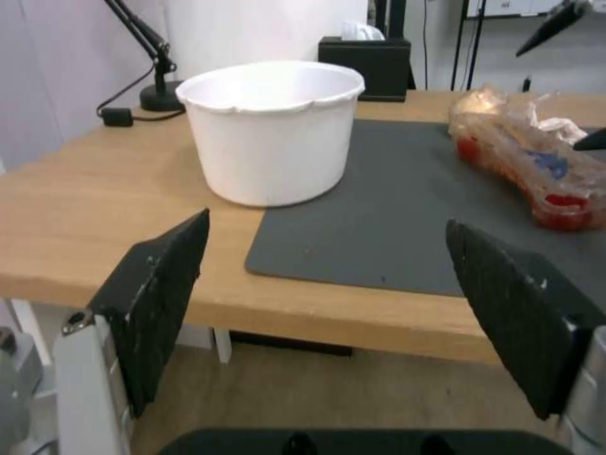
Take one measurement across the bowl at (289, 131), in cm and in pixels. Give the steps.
True span ≈ 18.4 cm
Endpoints: (195, 143), (352, 124)
Apparent span = sqrt((352 - 195)^2 + (143 - 124)^2) = 158 px
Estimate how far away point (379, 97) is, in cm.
69.6
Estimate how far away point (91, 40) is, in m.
0.837
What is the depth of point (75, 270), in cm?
28.6
